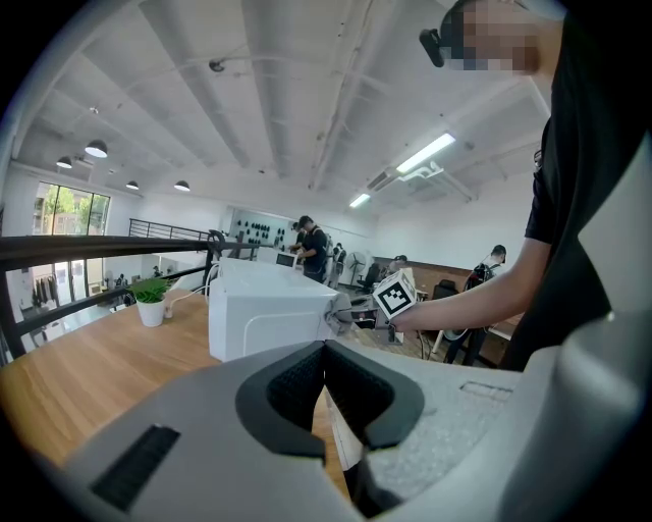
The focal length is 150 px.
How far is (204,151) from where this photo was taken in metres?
3.57

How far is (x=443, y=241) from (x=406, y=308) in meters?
3.63

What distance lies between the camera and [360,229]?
5.57 m

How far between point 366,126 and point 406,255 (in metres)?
3.24

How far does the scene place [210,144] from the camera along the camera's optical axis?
3240mm

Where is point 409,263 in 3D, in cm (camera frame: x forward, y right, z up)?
(385.3, 224.9, 0.2)

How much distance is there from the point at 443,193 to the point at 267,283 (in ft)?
14.11

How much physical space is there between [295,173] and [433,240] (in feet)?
14.76

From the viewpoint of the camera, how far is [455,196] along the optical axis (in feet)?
7.81

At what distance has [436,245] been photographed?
309.0 centimetres

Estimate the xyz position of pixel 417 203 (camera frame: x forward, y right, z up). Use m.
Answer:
(3.879, 2.627, 1.723)

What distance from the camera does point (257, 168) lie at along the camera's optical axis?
4.68 meters

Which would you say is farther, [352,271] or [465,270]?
[352,271]

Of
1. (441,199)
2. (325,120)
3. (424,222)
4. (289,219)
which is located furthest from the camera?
(289,219)

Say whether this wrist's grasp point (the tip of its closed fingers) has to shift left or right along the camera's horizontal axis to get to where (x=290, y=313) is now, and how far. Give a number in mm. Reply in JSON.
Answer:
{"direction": "left", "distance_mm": 84}

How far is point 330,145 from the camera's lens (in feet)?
9.08

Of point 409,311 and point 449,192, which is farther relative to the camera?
point 449,192

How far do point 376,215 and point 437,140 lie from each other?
4248mm

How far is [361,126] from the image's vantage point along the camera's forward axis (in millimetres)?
2243

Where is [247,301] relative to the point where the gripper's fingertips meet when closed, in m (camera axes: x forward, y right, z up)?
(0.157, -0.154, -0.017)

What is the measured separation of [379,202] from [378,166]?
167.8 cm

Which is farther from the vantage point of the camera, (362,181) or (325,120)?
(362,181)

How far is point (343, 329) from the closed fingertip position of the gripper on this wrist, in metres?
0.30

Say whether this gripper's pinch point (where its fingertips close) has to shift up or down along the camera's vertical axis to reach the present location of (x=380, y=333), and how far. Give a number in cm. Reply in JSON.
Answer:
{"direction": "down", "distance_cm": 11.0}

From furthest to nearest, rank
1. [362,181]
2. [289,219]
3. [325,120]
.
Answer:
[289,219] → [362,181] → [325,120]

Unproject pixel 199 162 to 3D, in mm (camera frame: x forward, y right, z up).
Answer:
(3989, -4458, 3584)

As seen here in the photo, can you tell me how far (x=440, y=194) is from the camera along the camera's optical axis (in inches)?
120.53
